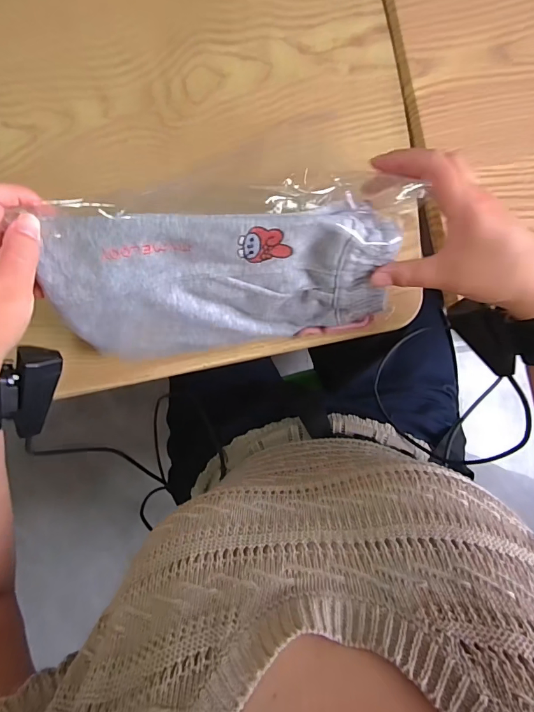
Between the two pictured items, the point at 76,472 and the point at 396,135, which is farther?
the point at 76,472

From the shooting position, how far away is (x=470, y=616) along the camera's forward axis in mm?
181

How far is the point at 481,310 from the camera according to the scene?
12.39 inches

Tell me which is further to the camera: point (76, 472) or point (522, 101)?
point (76, 472)

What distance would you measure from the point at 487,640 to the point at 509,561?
0.05 metres

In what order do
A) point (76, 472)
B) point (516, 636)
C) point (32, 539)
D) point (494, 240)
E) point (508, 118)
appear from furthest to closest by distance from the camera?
point (76, 472) > point (32, 539) > point (508, 118) > point (494, 240) > point (516, 636)

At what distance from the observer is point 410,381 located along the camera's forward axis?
55.2cm

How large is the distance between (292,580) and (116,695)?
97 mm

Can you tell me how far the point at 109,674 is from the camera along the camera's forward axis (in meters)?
0.20

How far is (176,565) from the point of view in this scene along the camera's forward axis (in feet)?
0.76

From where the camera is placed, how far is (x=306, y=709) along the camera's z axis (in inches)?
6.50

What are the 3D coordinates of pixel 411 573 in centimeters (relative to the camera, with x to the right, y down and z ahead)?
(7.3, 11.0, 20.3)

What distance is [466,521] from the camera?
0.22 meters

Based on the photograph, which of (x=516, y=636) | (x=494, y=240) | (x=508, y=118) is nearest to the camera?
(x=516, y=636)

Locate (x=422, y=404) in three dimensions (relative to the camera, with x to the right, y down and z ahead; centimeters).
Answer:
(21.5, 6.7, 55.6)

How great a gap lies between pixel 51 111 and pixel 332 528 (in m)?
0.47

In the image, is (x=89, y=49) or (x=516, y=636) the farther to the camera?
(x=89, y=49)

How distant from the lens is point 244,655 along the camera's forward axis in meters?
0.18

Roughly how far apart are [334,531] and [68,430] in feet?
3.44

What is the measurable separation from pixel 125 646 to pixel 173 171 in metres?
0.39

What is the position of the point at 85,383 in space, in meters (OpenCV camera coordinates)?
(-0.180, 0.027, 0.397)

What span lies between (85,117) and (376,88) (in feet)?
0.97

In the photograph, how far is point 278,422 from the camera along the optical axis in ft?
1.70
